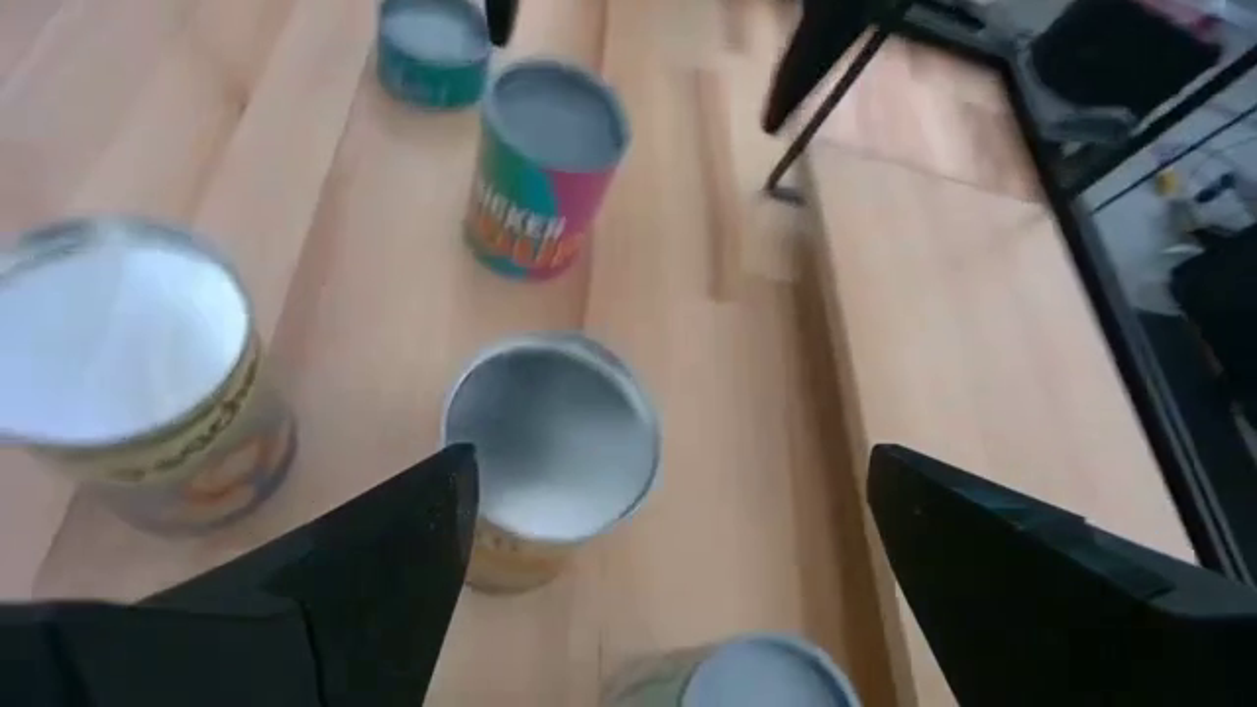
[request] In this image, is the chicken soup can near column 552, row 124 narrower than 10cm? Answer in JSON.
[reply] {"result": true}
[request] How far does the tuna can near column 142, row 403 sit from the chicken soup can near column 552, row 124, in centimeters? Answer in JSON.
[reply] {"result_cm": 18.6}
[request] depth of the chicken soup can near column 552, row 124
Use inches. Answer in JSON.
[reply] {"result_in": 10.9}
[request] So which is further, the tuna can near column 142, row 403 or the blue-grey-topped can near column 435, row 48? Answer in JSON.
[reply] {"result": "blue-grey-topped can"}
